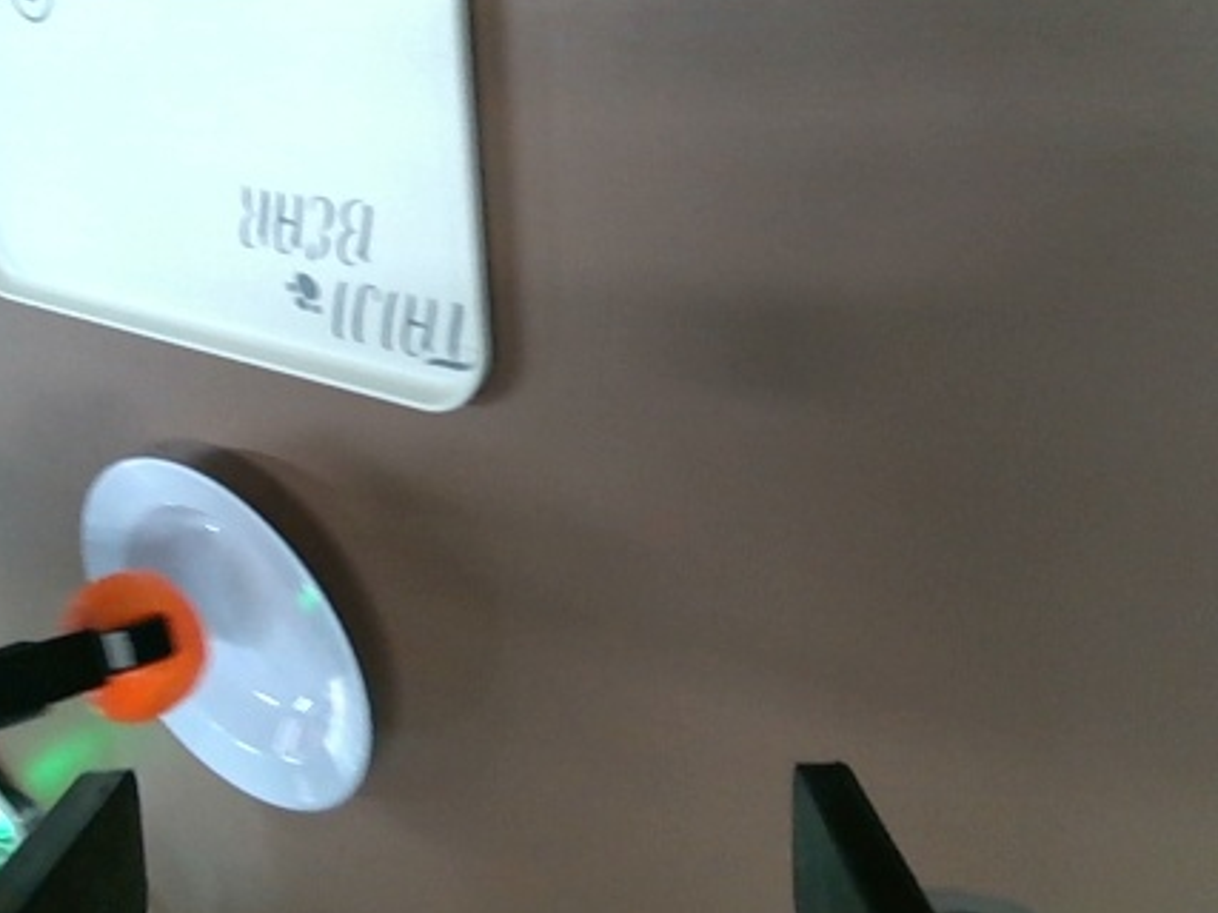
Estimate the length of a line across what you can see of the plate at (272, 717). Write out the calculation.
Actual size: about 21.5 cm
Edge pixels: (140, 456), (323, 808)
Apparent size = sqrt((323 - 140)^2 + (808 - 456)^2) = 397 px
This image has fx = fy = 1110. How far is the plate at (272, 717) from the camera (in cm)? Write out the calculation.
Depth = focal length * actual size / apparent size = 1110 * 21.5 / 397 = 60.1 cm
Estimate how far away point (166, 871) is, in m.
0.85
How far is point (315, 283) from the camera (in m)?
0.50
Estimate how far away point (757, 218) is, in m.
0.37
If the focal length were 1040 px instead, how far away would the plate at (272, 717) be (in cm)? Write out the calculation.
Depth = focal length * actual size / apparent size = 1040 * 21.5 / 397 = 56.3 cm
